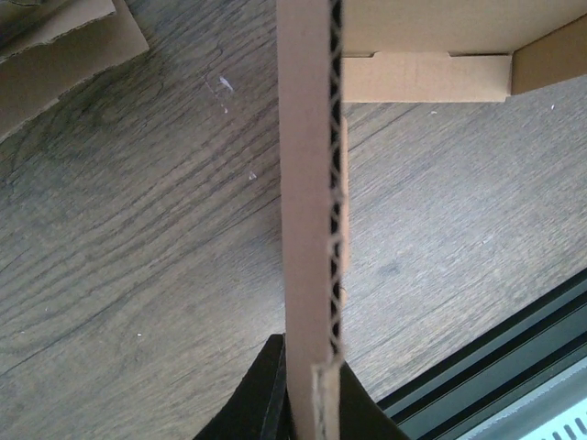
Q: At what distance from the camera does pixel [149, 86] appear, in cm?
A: 23.7
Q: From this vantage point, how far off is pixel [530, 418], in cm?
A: 29.0
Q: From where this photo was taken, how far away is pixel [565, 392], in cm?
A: 28.8
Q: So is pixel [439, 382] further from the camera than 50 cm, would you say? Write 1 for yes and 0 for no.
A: 0
